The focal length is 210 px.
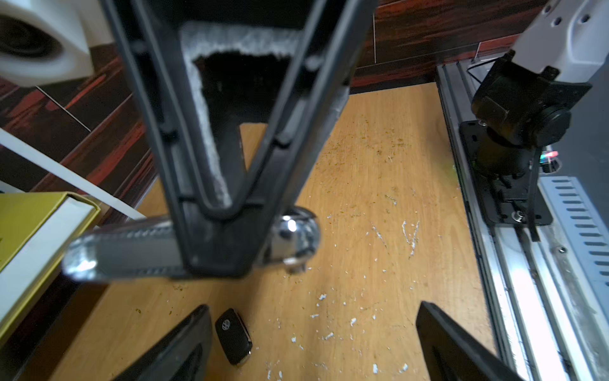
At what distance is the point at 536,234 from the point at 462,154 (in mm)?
151

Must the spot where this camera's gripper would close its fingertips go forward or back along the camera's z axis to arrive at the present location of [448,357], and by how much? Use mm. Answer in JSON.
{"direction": "back", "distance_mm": 31}

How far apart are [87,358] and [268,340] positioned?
0.307 m

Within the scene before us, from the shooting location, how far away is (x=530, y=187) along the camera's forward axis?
0.271 metres

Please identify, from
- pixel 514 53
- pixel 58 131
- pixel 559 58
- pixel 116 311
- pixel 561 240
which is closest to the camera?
pixel 559 58

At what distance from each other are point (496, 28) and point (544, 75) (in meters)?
0.347

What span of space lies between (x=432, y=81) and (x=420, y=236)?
0.377 metres

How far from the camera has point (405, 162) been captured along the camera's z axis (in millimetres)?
388

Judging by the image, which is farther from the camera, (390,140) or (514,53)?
(390,140)

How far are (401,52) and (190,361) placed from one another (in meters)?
0.598

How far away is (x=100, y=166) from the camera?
485mm

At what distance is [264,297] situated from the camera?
317 millimetres

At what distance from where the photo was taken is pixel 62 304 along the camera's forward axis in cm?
40.8

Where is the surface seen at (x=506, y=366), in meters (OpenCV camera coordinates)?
(0.052, 0.044, 0.057)

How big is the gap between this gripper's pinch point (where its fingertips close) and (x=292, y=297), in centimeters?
23.1

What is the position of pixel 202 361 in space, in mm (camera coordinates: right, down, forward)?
(-45, 64, 87)

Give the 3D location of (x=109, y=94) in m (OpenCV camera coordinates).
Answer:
(-0.478, -0.217, 0.502)

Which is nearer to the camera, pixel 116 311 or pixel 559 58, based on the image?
pixel 559 58

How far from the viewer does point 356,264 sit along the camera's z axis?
311 mm

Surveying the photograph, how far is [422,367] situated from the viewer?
0.080 metres

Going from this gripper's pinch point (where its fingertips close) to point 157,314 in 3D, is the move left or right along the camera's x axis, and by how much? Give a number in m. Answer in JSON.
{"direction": "left", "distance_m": 0.252}

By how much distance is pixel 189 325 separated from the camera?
80 millimetres

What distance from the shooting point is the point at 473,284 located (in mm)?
263

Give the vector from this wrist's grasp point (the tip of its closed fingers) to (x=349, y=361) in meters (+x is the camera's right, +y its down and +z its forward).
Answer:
(0.043, 0.136, 0.156)

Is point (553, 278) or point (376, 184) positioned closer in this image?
point (553, 278)

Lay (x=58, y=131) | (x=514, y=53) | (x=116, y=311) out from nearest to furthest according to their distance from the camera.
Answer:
(x=514, y=53) < (x=116, y=311) < (x=58, y=131)

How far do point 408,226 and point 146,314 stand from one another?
0.443 m
